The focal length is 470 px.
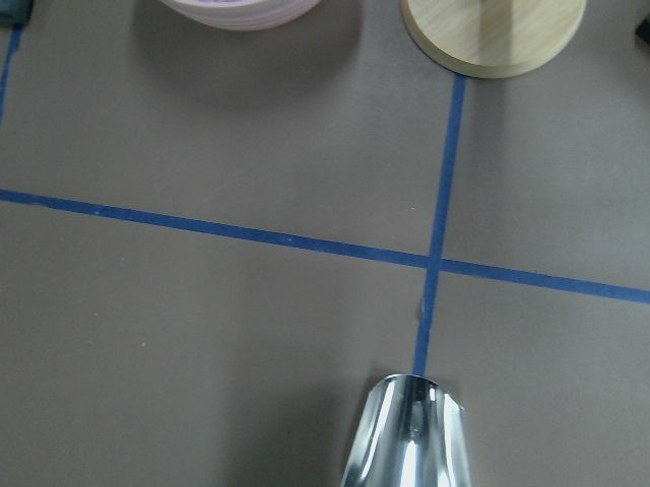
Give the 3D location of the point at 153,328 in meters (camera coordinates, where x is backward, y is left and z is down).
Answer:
(-0.392, 0.144, 0.072)

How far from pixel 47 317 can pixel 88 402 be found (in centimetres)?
8.1

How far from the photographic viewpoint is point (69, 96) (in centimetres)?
42.0

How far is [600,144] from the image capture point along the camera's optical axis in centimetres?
37.6

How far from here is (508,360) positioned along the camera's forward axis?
1.200 feet

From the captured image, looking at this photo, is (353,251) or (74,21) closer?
(353,251)

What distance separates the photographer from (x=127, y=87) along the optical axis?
41.6 centimetres

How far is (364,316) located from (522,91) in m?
0.225

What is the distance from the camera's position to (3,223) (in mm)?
413

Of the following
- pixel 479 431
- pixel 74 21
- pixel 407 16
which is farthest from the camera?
pixel 74 21

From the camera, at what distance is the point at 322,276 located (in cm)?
38.5

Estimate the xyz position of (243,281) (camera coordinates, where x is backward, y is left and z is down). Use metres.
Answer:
(-0.390, 0.069, 0.033)

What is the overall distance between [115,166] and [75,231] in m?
0.066

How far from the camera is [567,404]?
359 mm

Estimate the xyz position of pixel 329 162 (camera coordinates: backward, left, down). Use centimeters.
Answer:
(-39.3, -0.3, -6.6)

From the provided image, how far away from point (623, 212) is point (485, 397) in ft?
0.595

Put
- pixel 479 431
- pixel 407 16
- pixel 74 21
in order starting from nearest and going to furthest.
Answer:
1. pixel 479 431
2. pixel 407 16
3. pixel 74 21

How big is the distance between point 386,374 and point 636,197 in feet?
0.795

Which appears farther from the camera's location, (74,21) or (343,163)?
(74,21)

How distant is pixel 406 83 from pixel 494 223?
5.41 inches

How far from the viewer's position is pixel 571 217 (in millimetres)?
372

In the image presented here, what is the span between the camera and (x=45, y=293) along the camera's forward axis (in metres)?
0.403

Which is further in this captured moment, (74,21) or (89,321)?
(74,21)
